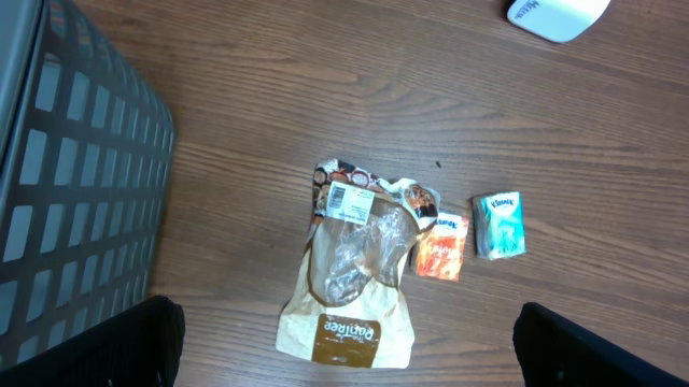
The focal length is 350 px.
the white barcode label_width: 1.9 inches
distance from camera to the white barcode label: 14.9 inches
distance camera to the dark basket: 7.7 inches
